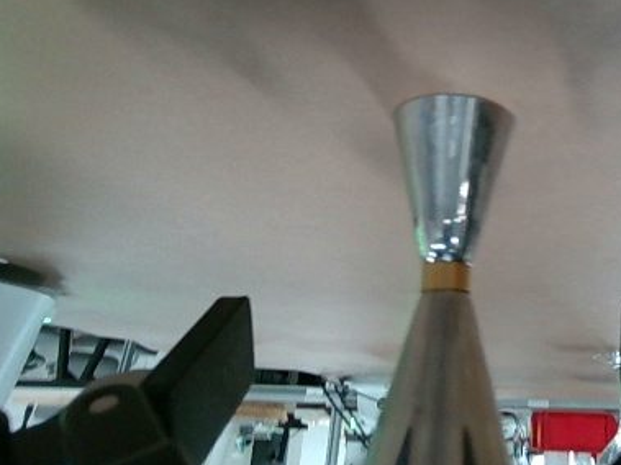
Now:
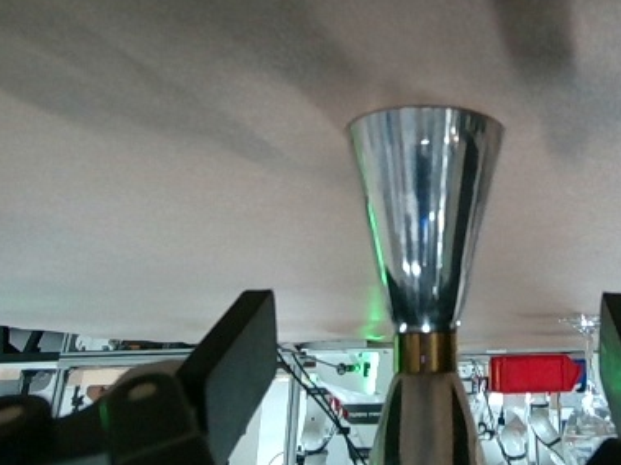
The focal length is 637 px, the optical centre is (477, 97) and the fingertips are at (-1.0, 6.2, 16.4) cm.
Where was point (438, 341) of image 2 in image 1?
[455, 271]
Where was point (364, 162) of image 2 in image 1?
[406, 139]
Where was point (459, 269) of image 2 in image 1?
[473, 208]
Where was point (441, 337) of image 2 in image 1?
[458, 266]
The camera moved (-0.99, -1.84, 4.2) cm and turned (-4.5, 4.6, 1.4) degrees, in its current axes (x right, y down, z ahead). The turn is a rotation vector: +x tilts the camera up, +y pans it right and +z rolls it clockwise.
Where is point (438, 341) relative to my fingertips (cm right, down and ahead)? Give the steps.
In image 1: (455, 271)
Lens distortion: small
With the camera's turn undone = (455, 271) rotated by (4.5, -4.6, -1.4) degrees = (408, 220)
Shift in y = 220 - 341 = -121 px
Pixels from centre = 220 - 97 = 123 px
Depth = (focal length * move down - pixels from centre * move ahead) / shift = (637 * (-1.84) - 123 * 4.2) / (-121) = (-1172.08 - 516.6) / (-121) = -1688.68 / (-121) = 14.0 cm
Right of the camera = (x - centre x) * depth / focal length = (438 - 477) * 14.0 / 637 = -0.9 cm
Down from the camera = (y - centre y) * depth / focal length = (341 - 97) * 14.0 / 637 = 5.4 cm
Offset = (right, down, depth) - fingertips = (-0.9, 5.4, 14.0) - (-1.0, 6.2, 16.4) = (0.1, -0.8, -2.4) cm
Between the fingers? maybe
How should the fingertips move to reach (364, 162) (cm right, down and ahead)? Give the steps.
In image 1: (406, 139)
Lens distortion: small
With the camera's turn undone = (406, 139) rotated by (4.5, -4.6, -1.4) degrees = (354, 91)
Shift in y = 91 - 162 = -71 px
Pixels from centre = 91 - 97 = -6 px
Depth = (focal length * move down - pixels from centre * move ahead) / shift = (637 * (-1.84) - (-6) * 4.2) / (-71) = (-1172.08 - (-25.2)) / (-71) = -1146.88 / (-71) = 16.2 cm
Right of the camera = (x - centre x) * depth / focal length = (364 - 477) * 16.2 / 637 = -2.9 cm
Down from the camera = (y - centre y) * depth / focal length = (162 - 97) * 16.2 / 637 = 1.7 cm
Offset = (right, down, depth) - fingertips = (-2.9, 1.7, 16.2) - (-1.0, 6.2, 16.4) = (-1.9, -4.5, -0.2) cm
Between the fingers? no
